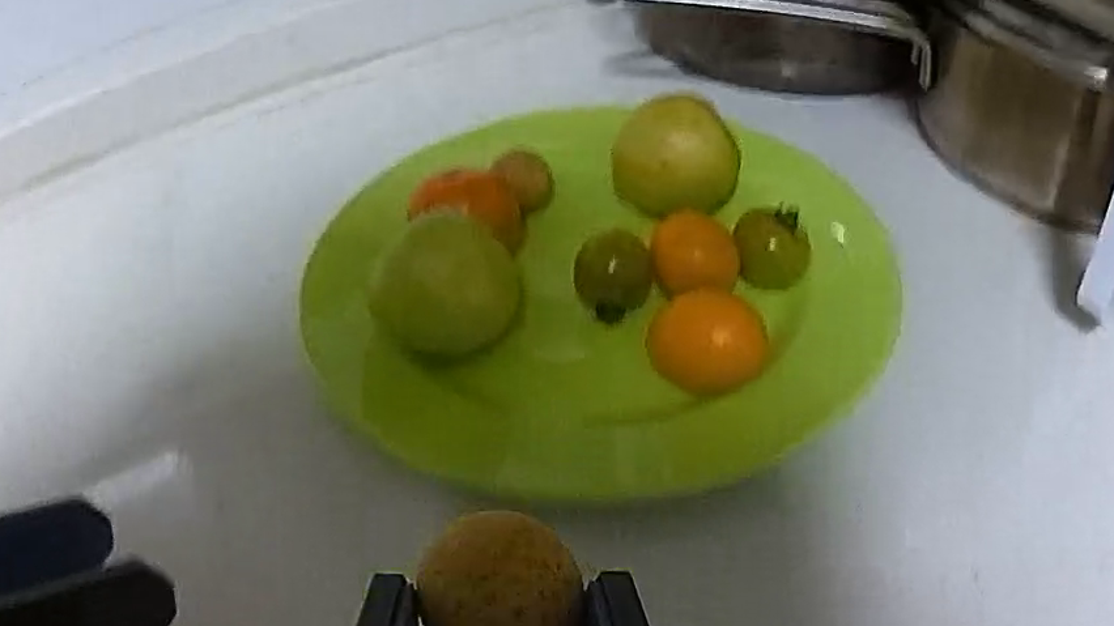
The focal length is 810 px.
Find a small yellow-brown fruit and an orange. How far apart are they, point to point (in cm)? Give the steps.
Small yellow-brown fruit: at (498, 586), depth ≈ 11.2 cm
Orange: at (709, 337), depth ≈ 23.8 cm
Gap in the image plane ≈ 7.6 cm
Depth gap = 23.8 - 11.2 = 12.6 cm
Total distance = √(gap in the image plane² + depth gap²) = √(7.6² + 12.6²) = 14.7 cm
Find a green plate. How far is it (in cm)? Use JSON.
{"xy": [564, 408], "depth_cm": 25.6}
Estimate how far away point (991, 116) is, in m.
0.296
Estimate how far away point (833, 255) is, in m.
0.279
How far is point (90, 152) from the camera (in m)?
0.451
